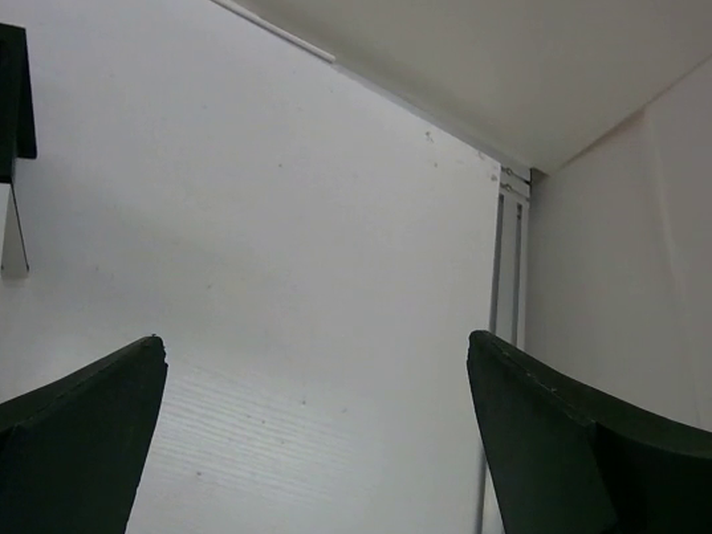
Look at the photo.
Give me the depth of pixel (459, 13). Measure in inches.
22.8in.
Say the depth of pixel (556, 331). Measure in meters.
0.597m.
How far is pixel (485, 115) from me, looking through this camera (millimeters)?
685mm.
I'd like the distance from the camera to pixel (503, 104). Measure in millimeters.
664mm.
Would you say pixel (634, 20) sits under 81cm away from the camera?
Yes.
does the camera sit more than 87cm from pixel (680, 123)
No.
